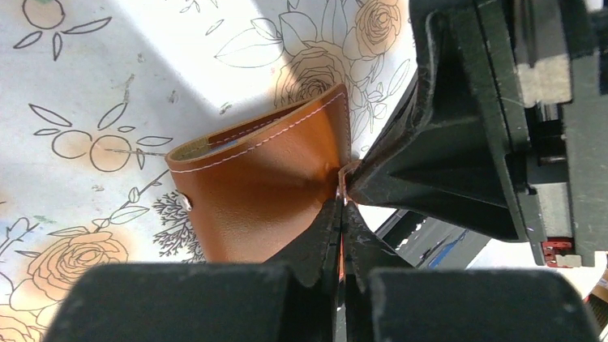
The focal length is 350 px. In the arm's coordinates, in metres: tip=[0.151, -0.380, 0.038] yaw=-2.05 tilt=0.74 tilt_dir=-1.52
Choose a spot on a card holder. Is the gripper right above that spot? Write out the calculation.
Card holder: pixel (254, 172)
Where the gripper would land: (326, 196)
Offset right in the image ≈ -0.033 m
Offset up in the image ≈ 0.026 m
Image right, in the arm's axes = (cos(yaw), sin(yaw)) = (cos(-2.05), sin(-2.05)) = (-0.461, -0.887)
Image up, in the arm's axes = (-sin(yaw), cos(yaw)) = (0.887, -0.461)
Move = offset right × image right + offset up × image up = -0.033 × (-0.461, -0.887) + 0.026 × (0.887, -0.461) = (0.038, 0.017) m
Target = tip + move = (0.151, -0.380) + (0.038, 0.017) = (0.189, -0.363) m
Distance to move = √(0.038² + 0.017²) = 0.042 m
Lined up (within 0.02 m)? 0.042 ≥ 0.02, so no
